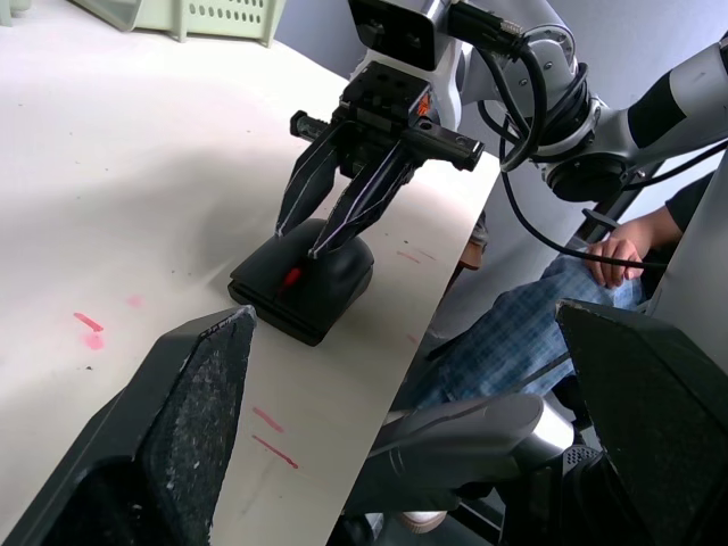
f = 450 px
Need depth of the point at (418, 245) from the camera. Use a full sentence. From the lens, the point at (418, 245) is about 38.3 cm away.
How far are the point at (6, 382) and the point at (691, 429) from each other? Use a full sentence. The Euclidean distance from the point at (6, 382) to the point at (691, 429) measures 19.5 cm.
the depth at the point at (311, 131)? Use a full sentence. From where the picture was taken, the point at (311, 131) is about 26.6 cm away.
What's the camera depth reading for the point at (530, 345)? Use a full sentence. In this image, the depth of the point at (530, 345) is roughly 93.5 cm.
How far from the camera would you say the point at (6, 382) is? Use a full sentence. The point at (6, 382) lies at roughly 15.3 cm from the camera.
